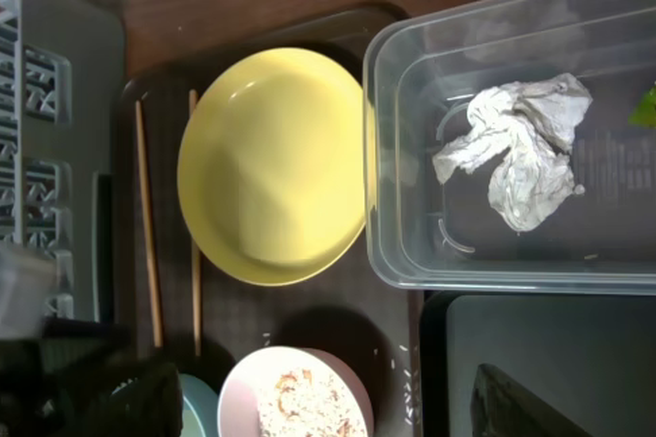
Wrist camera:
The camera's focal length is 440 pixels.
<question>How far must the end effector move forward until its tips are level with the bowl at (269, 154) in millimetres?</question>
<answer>about 286 millimeters</answer>
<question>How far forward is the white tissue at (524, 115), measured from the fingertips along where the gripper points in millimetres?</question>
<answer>about 194 millimeters</answer>
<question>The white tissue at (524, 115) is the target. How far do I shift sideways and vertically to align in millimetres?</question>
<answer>119 millimeters to the right, then 32 millimeters up</answer>
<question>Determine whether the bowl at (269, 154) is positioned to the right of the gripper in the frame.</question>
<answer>no</answer>
